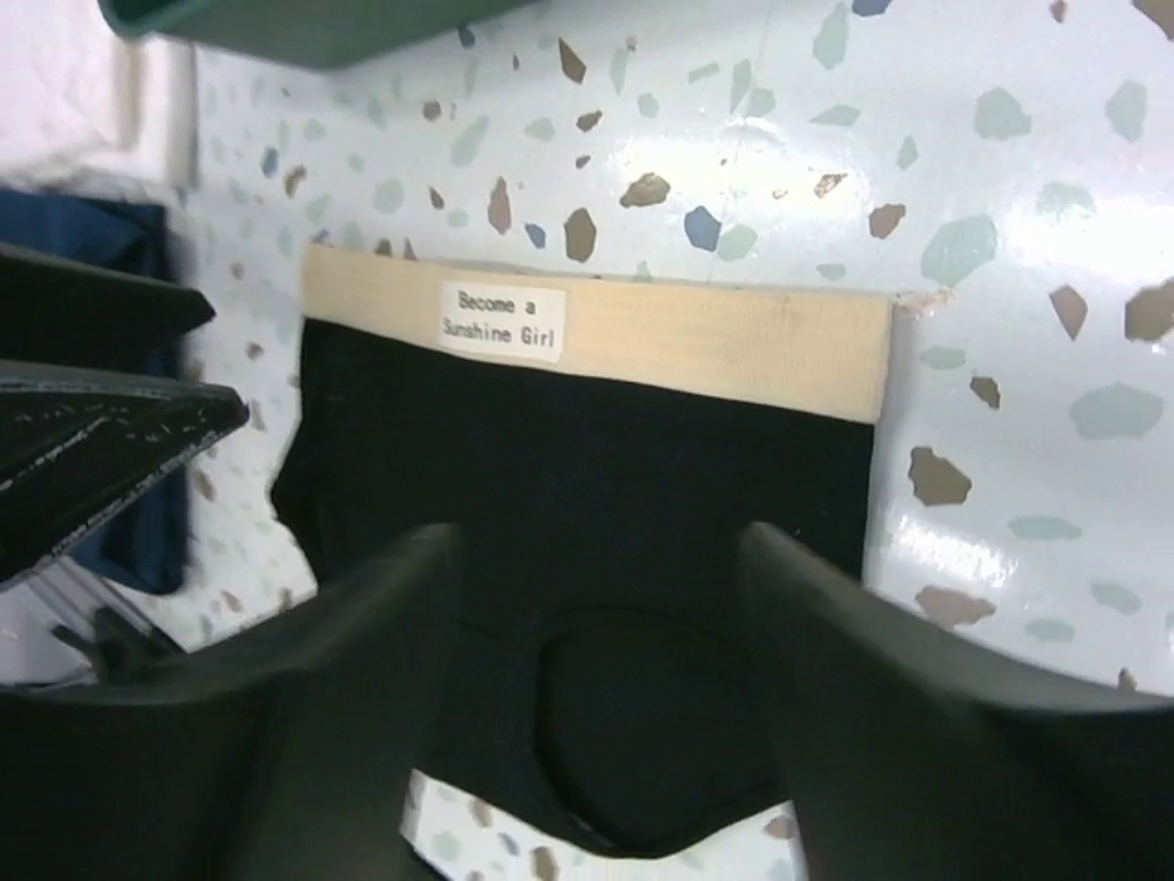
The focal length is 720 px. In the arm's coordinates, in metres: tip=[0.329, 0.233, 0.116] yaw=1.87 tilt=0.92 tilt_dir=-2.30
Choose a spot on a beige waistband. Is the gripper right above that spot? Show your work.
Beige waistband: pixel (797, 349)
Where the gripper would land: (776, 475)
Gap right in the picture ≈ 0.005 m
Gap up in the picture ≈ 0.040 m
Picture right, in the arm's axes = (cos(yaw), sin(yaw)) = (cos(1.87), sin(1.87)) = (-0.295, 0.956)
Picture up, in the arm's axes = (-sin(yaw), cos(yaw)) = (-0.956, -0.295)
Move = gap right × picture right + gap up × picture up = 0.005 × (-0.295, 0.956) + 0.040 × (-0.956, -0.295) = (-0.040, -0.007) m
Goal = tip + move = (0.329, 0.233) + (-0.040, -0.007) = (0.289, 0.226) m
Distance to move = √((-0.040)² + (-0.007)²) = 0.041 m
Lined up (within 0.02 m)? 0.041 ≥ 0.02, so no
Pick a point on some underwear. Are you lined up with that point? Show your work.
Underwear: pixel (600, 430)
Where the gripper would land: (776, 475)
Gap right in the picture ≈ -0.068 m
Gap up in the picture ≈ 0.011 m
Picture right, in the arm's axes = (cos(yaw), sin(yaw)) = (cos(1.87), sin(1.87)) = (-0.295, 0.956)
Picture up, in the arm's axes = (-sin(yaw), cos(yaw)) = (-0.956, -0.295)
Move = gap right × picture right + gap up × picture up = -0.068 × (-0.295, 0.956) + 0.011 × (-0.956, -0.295) = (0.010, -0.068) m
Goal = tip + move = (0.329, 0.233) + (0.010, -0.068) = (0.339, 0.165) m
Distance to move = √(0.010² + (-0.068)²) = 0.069 m
Lined up (within 0.02 m)? 0.069 ≥ 0.02, so no
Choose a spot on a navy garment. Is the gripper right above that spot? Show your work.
Navy garment: pixel (140, 549)
Where the gripper would land: (776, 475)
Gap right in the picture ≈ -0.396 m
Gap up in the picture ≈ -0.079 m
Picture right, in the arm's axes = (cos(yaw), sin(yaw)) = (cos(1.87), sin(1.87)) = (-0.295, 0.956)
Picture up, in the arm's axes = (-sin(yaw), cos(yaw)) = (-0.956, -0.295)
Move = gap right × picture right + gap up × picture up = -0.396 × (-0.295, 0.956) + (-0.079) × (-0.956, -0.295) = (0.192, -0.355) m
Goal = tip + move = (0.329, 0.233) + (0.192, -0.355) = (0.521, -0.122) m
Distance to move = √(0.192² + (-0.355)²) = 0.404 m
Lined up (within 0.02 m)? 0.404 ≥ 0.02, so no
